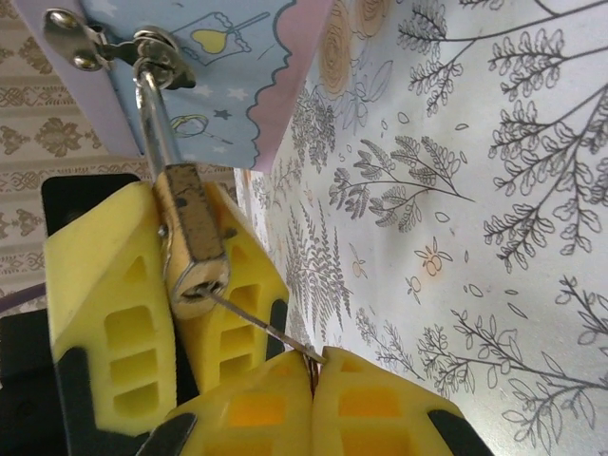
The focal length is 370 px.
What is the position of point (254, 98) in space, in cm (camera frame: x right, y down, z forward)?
(-1.9, -4.6, 13.3)

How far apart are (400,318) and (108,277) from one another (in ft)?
0.353

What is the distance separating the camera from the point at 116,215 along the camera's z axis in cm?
8.3

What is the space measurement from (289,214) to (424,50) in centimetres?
20.1

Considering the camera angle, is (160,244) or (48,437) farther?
(48,437)

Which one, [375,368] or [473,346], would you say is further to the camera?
[473,346]

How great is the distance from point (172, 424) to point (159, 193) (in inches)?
1.85

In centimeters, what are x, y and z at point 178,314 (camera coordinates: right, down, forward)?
(-3.1, 2.1, 8.9)

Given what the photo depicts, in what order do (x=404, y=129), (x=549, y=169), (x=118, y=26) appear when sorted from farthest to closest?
(x=404, y=129) > (x=118, y=26) > (x=549, y=169)

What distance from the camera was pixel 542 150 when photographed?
7.7 cm

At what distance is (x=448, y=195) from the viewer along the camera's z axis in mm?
108

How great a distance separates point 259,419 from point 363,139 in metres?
0.116

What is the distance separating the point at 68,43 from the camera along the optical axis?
0.332 feet

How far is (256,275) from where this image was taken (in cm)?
9.9

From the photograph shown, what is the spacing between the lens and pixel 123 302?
0.082 metres

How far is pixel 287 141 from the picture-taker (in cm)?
27.6

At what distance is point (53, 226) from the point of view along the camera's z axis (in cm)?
15.3

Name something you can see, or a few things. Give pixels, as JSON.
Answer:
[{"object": "key", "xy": [267, 328]}]
